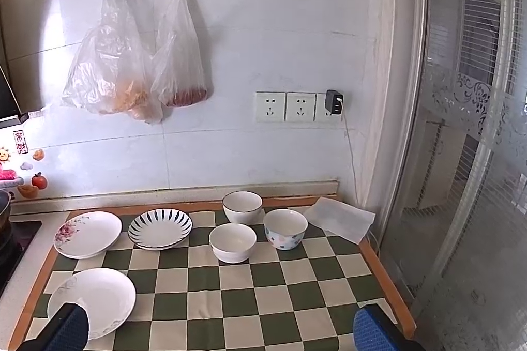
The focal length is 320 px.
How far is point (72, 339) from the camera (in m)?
0.09
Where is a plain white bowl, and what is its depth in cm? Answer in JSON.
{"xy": [231, 241], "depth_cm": 82.8}
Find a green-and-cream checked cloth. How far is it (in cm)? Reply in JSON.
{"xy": [249, 303], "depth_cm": 67.0}
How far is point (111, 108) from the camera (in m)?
0.72
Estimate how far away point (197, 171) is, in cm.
97.1
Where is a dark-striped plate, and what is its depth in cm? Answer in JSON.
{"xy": [160, 228], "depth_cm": 90.3}
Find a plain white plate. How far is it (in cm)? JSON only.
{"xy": [99, 297], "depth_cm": 68.3}
